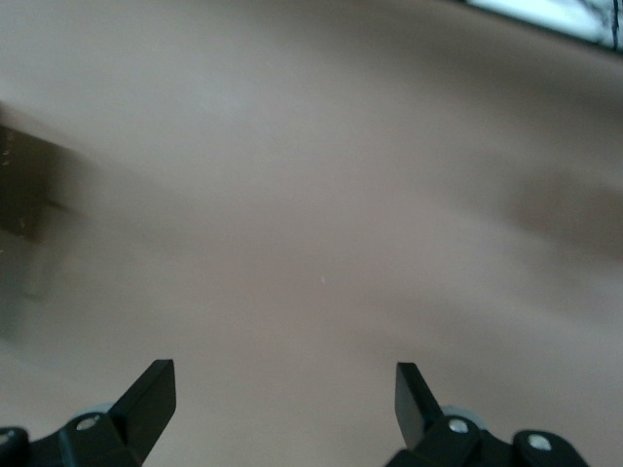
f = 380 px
What's the depth to pixel x=179, y=382 (meters)?
The depth of pixel x=179, y=382 is 0.636 m.

Say the depth of pixel x=598, y=321. I need it in meters.
Looking through the camera, pixel x=598, y=321 is about 0.549 m away.

Compute the depth of pixel x=381, y=227 in camera coordinates. I need it in meters.
The estimated depth of pixel x=381, y=227 from the camera is 0.570 m.

Range to pixel x=118, y=51 (meters)?
Seen from the camera, pixel x=118, y=51 lies at a depth of 0.587 m.

what depth is pixel x=123, y=298 at
I need it in meters.
The camera sees pixel x=123, y=298 at a depth of 0.631 m.

